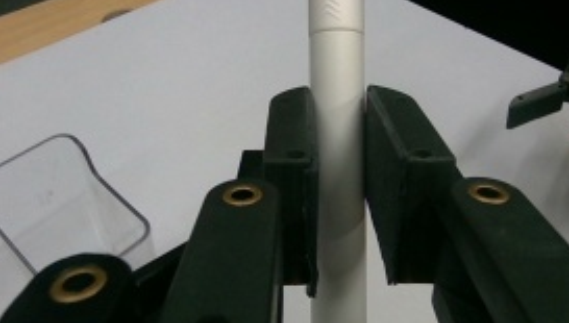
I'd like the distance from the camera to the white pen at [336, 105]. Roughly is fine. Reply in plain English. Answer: The estimated depth of the white pen at [336, 105] from the camera is 10 centimetres.
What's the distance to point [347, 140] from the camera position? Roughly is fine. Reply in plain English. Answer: Seen from the camera, point [347, 140] lies at a depth of 10 centimetres.
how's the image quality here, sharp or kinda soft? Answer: a bit soft and grainy
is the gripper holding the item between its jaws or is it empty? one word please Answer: holding
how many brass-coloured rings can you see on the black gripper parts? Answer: there are three brass-coloured rings.
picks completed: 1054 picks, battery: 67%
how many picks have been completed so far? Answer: 1054 picks
